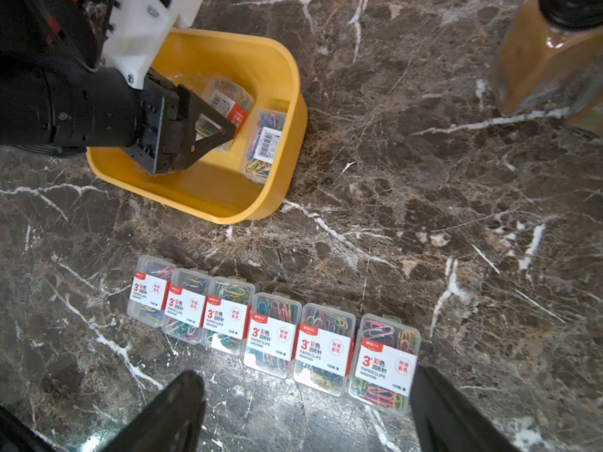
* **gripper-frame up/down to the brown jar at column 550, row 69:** up by 0.097m
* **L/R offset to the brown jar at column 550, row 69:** right by 0.158m
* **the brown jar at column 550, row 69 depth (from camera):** 0.177m
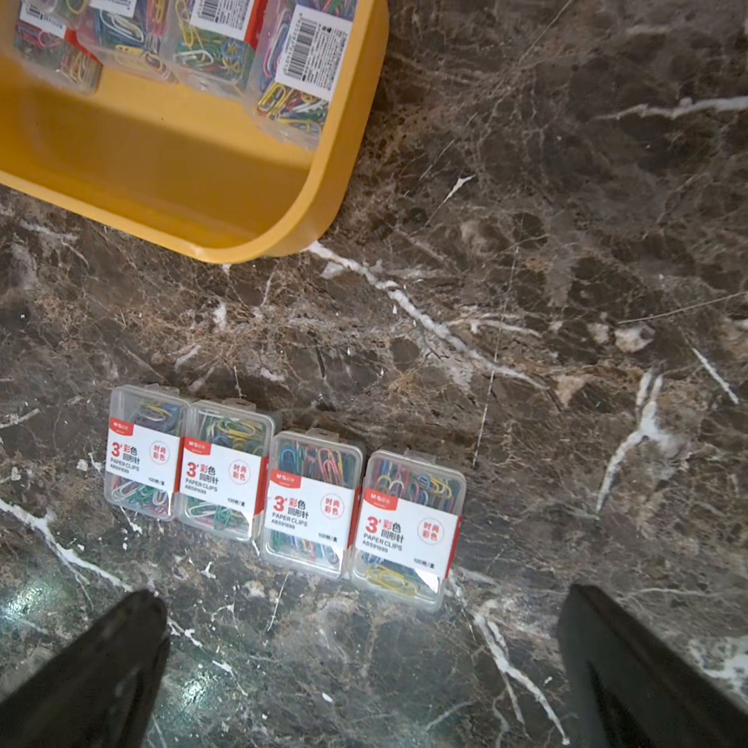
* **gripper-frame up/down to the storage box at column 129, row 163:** up by 0.080m
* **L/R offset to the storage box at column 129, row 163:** left by 0.144m
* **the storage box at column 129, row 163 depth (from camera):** 0.253m
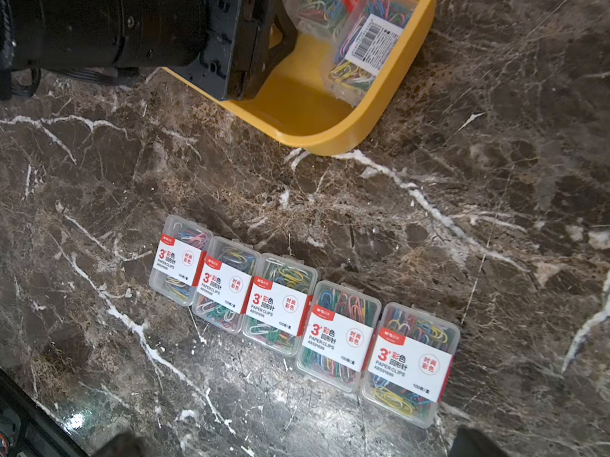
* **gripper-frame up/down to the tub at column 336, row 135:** up by 0.064m
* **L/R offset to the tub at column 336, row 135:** right by 0.023m
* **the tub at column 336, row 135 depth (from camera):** 0.200m
